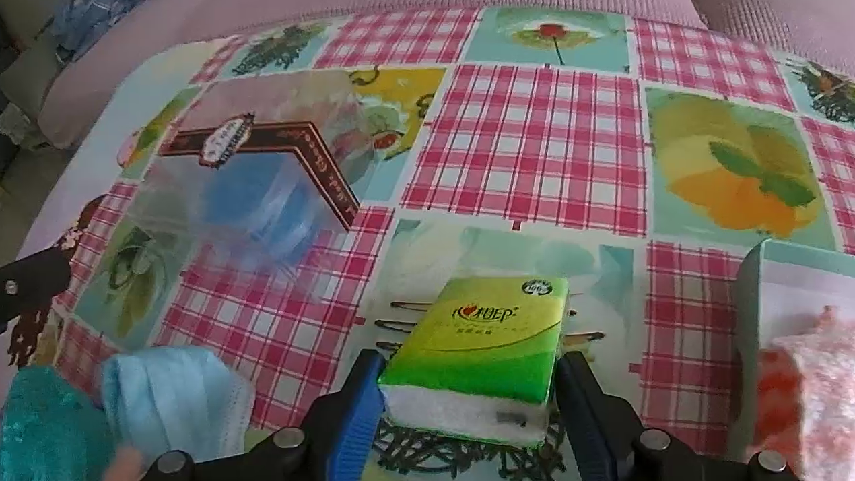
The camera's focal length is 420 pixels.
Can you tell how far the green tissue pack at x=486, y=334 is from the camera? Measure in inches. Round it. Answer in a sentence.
Looking through the camera, the green tissue pack at x=486, y=334 is about 5 inches away.
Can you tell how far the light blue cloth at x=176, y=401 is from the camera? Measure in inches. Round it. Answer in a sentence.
Looking through the camera, the light blue cloth at x=176, y=401 is about 5 inches away.
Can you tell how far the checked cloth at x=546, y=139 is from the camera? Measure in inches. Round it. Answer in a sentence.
Looking through the camera, the checked cloth at x=546, y=139 is about 9 inches away.
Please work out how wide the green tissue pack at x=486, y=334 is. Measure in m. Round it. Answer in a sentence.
A gripper closing on the green tissue pack at x=486, y=334 needs an opening of about 0.04 meters.
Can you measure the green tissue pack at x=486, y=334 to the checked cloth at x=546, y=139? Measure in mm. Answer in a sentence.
The actual distance between the green tissue pack at x=486, y=334 and the checked cloth at x=546, y=139 is close to 137 millimeters.
